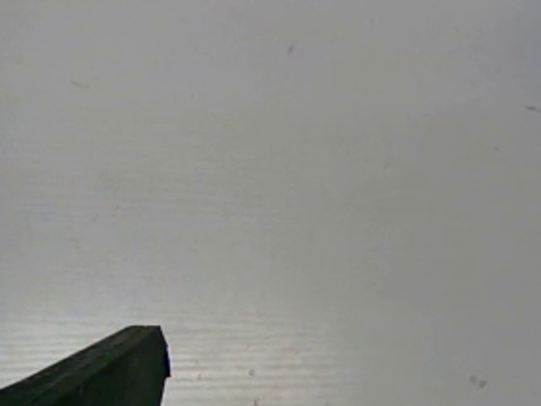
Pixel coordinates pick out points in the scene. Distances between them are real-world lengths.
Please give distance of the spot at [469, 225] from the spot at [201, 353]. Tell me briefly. It comes to 6.2 in.
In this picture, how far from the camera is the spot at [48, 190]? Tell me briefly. Close to 16.3 in.
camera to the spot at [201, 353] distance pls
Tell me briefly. About 15.2 in from the camera.
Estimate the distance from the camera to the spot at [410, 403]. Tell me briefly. The camera is 14.7 in from the spot at [410, 403].
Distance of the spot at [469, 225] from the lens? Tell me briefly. Close to 15.7 in.
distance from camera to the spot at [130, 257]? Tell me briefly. About 15.8 in from the camera.
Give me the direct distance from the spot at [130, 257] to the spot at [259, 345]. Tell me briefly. Somewhere around 3.2 in.
